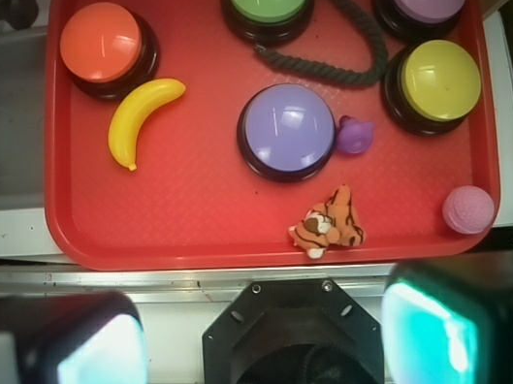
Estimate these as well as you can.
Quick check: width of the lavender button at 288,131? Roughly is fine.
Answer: Around 8 centimetres
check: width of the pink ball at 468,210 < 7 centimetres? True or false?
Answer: True
